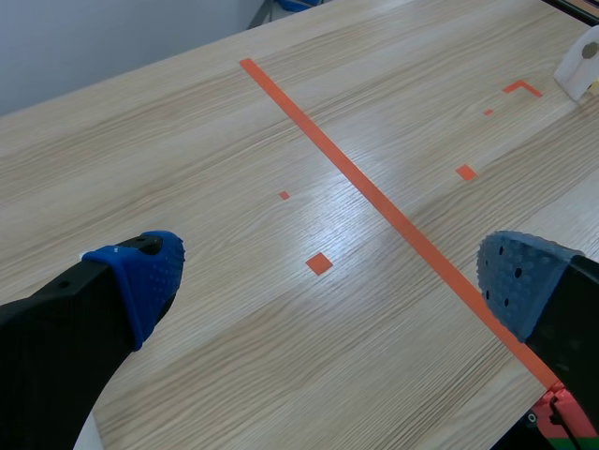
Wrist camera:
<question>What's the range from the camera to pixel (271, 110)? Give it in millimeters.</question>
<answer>475</answer>
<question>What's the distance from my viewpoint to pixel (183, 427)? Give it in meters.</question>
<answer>0.290</answer>
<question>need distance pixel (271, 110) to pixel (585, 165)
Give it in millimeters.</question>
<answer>395</answer>
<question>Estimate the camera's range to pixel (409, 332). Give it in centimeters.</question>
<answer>33.4</answer>
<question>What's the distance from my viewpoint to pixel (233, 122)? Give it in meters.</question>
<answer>0.461</answer>
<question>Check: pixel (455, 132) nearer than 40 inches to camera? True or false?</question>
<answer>true</answer>
